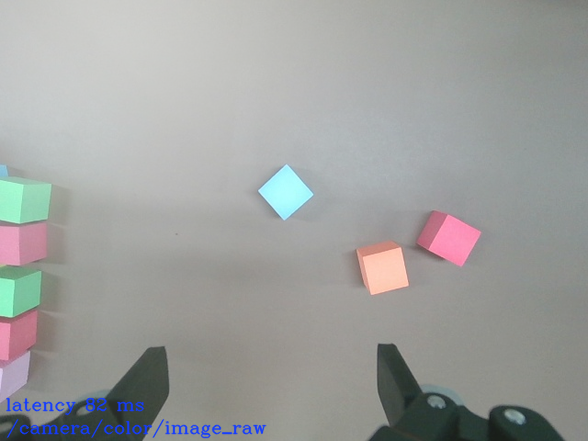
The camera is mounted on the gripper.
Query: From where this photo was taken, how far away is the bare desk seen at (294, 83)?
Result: 0.564 meters.
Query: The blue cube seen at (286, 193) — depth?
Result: 0.528 meters.
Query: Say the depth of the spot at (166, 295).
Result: 0.604 meters.
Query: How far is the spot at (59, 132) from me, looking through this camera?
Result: 0.570 meters.
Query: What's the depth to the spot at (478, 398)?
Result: 0.631 meters.
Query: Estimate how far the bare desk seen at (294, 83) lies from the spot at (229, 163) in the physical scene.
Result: 0.166 meters.
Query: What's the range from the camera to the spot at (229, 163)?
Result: 0.578 meters.
